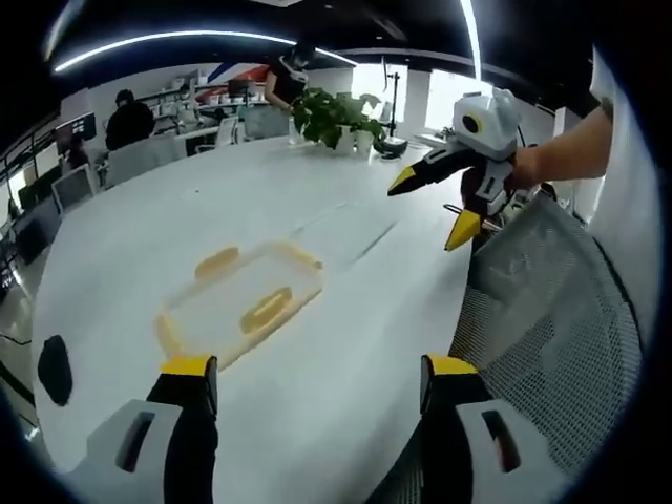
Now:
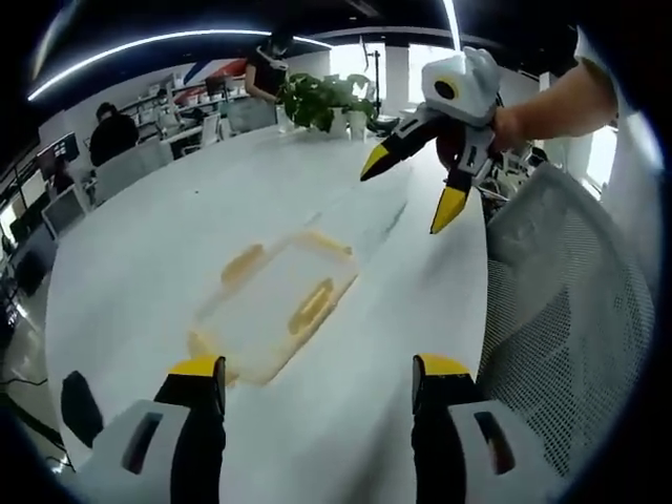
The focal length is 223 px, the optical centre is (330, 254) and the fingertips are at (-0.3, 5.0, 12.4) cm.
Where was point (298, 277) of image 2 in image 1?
[265, 283]
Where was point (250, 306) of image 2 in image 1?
[216, 302]
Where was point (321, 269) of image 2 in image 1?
[288, 278]
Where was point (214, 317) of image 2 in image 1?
[182, 308]
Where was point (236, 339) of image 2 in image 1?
[198, 330]
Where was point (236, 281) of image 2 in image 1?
[208, 279]
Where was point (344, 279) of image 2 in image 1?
[308, 291]
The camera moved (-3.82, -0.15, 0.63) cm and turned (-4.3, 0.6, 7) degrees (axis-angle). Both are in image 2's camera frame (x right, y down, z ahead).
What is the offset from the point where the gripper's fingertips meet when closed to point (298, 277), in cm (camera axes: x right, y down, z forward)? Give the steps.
In image 1: (265, 283)
Lens distortion: small
Corrected for the turn = (265, 283) rotated by (4.3, -0.6, -7) degrees = (266, 274)
Disparity in x = 266 - 298 = -32 px
Pixels from centre = 266 - 330 = -64 px
Depth = (focal length · move right - pixels from centre · move ahead) / disparity = (223 · (-3.82) - (-64) · 0.63) / (-32) = (-851.86 - (-40.32)) / (-32) = -811.54 / (-32) = 25.4 cm
Right of the camera = (x - centre x) · depth / focal length = (298 - 330) · 25.4 / 223 = -3.6 cm
Down from the camera = (y - centre y) · depth / focal length = (277 - 254) · 25.4 / 223 = 2.6 cm
Offset = (right, down, depth) - fingertips = (-3.6, 2.6, 25.4) - (-0.3, 5.0, 12.4) = (-3.3, -2.4, 13.0) cm
Would closing now pinch that exact spot? no
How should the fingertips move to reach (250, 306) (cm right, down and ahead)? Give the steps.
In image 1: (216, 302)
Lens distortion: too large to triangulate
Depth by eye ≈ 21.6 cm
Right of the camera ≈ -8.3 cm
Down from the camera ≈ 5.4 cm
Offset = (right, down, depth) - fingertips = (-8.3, 5.4, 21.6) - (-0.3, 5.0, 12.4) = (-8.0, 0.4, 9.2) cm
Would closing now pinch that exact spot? no
